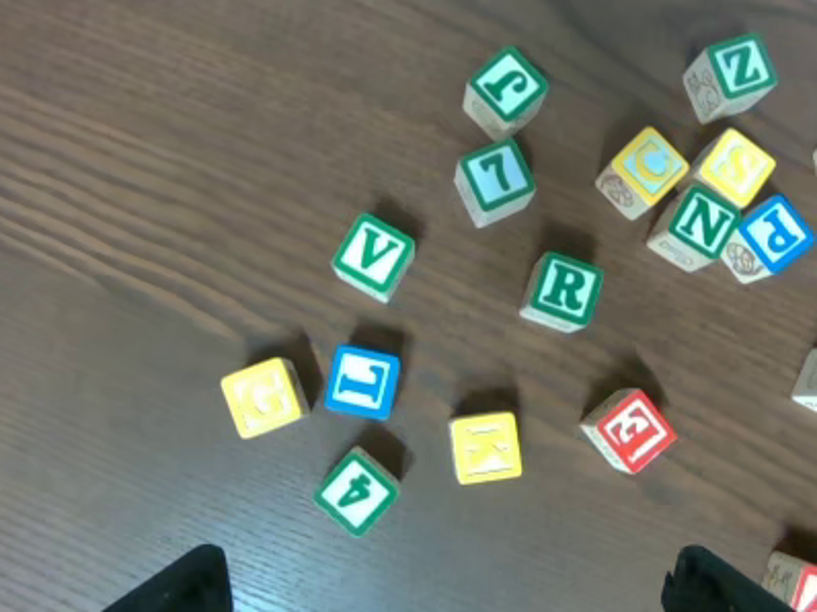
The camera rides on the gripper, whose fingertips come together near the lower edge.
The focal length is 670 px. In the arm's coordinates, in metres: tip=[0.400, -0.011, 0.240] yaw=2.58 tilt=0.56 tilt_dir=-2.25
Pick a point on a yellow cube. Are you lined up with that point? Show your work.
Yellow cube: pixel (487, 450)
Going straight down, the gripper lands at: (404, 462)
Gap right in the image ≈ 0.039 m
Gap up in the image ≈ 0.008 m
Image right, in the arm's axes = (cos(yaw), sin(yaw)) = (cos(2.58), sin(2.58)) = (-0.846, 0.533)
Image up, in the arm's axes = (-sin(yaw), cos(yaw)) = (-0.533, -0.846)
Move = gap right × image right + gap up × image up = 0.039 × (-0.846, 0.533) + 0.008 × (-0.533, -0.846) = (-0.037, 0.014) m
Goal = tip + move = (0.400, -0.011) + (-0.037, 0.014) = (0.363, 0.003) m
Distance to move = √((-0.037)² + 0.014²) = 0.040 m
Lined up (within 0.02 m)? 0.040 ≥ 0.02, so no
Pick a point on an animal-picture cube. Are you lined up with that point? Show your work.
Animal-picture cube: pixel (510, 85)
Going straight down, the gripper lands at: (404, 462)
Gap right in the image ≈ 0.047 m
Gap up in the image ≈ 0.186 m
Image right, in the arm's axes = (cos(yaw), sin(yaw)) = (cos(2.58), sin(2.58)) = (-0.846, 0.533)
Image up, in the arm's axes = (-sin(yaw), cos(yaw)) = (-0.533, -0.846)
Move = gap right × image right + gap up × image up = 0.047 × (-0.846, 0.533) + 0.186 × (-0.533, -0.846) = (-0.139, -0.132) m
Goal = tip + move = (0.400, -0.011) + (-0.139, -0.132) = (0.261, -0.143) m
Distance to move = √((-0.139)² + (-0.132)²) = 0.192 m
Lined up (within 0.02 m)? 0.192 ≥ 0.02, so no
